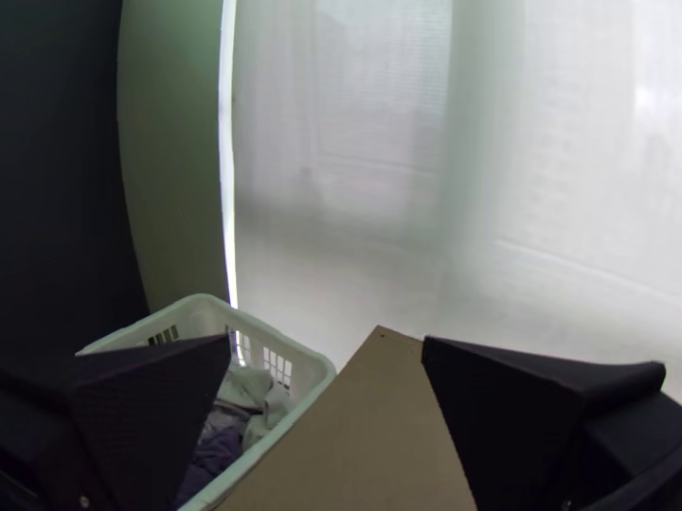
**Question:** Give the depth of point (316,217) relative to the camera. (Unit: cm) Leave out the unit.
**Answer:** 66.8

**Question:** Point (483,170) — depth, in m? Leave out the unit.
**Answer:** 0.488

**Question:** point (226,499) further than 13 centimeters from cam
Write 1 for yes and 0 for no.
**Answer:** 1

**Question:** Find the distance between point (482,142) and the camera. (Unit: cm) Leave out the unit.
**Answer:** 47.1

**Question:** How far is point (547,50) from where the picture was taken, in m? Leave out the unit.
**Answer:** 0.357

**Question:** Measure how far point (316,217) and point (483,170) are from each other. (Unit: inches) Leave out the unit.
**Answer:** 13.4

